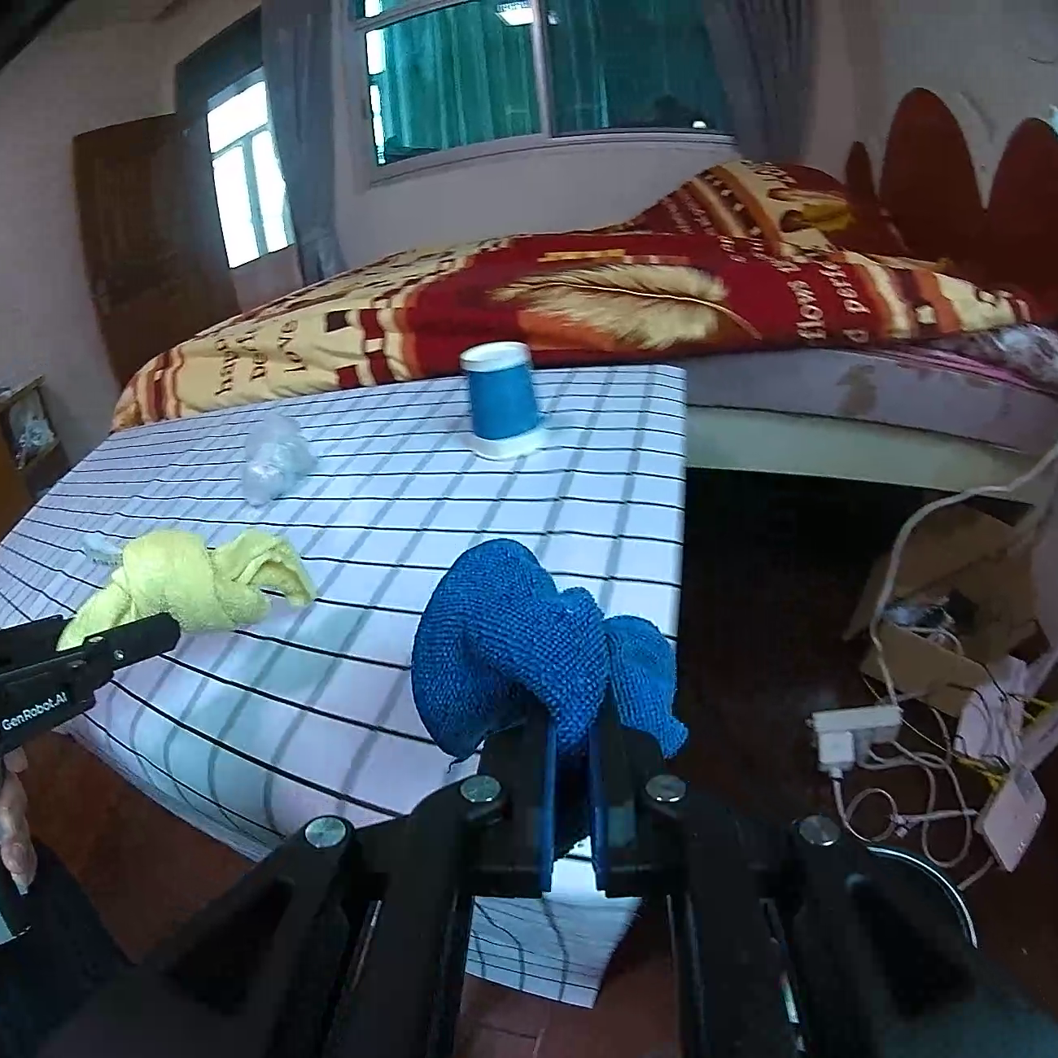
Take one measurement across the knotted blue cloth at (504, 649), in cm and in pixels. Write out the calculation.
Actual size ≈ 6.8 cm
Opposite edges: (411, 651), (671, 646)
Apparent size = √((671 - 411)² + (651 - 646)²) = 260 px
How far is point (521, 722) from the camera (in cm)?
9.7
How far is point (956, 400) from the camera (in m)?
0.524
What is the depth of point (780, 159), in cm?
131.7
